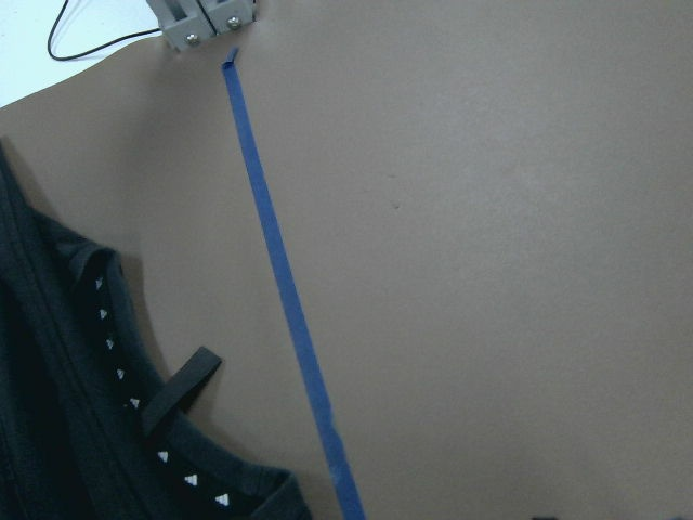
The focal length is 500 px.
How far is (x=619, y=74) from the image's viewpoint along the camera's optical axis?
287mm

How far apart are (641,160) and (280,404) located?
227 mm

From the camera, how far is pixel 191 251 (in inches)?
12.01

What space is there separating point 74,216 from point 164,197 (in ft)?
0.221

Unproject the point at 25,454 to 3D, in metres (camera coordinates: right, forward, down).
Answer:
(-0.168, 0.260, 0.102)

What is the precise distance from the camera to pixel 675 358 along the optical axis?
22.3 centimetres

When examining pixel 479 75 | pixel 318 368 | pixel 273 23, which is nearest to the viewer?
pixel 318 368

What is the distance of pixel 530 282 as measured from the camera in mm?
251

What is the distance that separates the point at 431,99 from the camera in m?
0.310

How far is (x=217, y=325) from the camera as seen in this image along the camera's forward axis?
0.281 metres

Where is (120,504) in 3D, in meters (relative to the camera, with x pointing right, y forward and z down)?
(-0.110, 0.241, 0.119)

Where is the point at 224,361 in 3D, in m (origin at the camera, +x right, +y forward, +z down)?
(-0.067, 0.271, 0.056)

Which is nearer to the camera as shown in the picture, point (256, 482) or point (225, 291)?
point (256, 482)

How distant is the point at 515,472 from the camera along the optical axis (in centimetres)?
21.8

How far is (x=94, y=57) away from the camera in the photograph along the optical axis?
22.44 inches

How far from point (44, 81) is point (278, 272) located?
0.471 m

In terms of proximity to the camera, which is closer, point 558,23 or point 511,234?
point 511,234

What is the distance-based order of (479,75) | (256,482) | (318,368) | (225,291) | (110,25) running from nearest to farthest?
1. (256,482)
2. (318,368)
3. (225,291)
4. (479,75)
5. (110,25)

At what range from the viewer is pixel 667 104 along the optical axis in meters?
0.273

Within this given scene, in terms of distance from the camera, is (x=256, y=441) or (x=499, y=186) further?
(x=499, y=186)

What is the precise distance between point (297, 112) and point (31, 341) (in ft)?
0.699

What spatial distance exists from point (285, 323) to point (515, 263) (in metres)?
0.125

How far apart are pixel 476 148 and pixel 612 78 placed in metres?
0.088
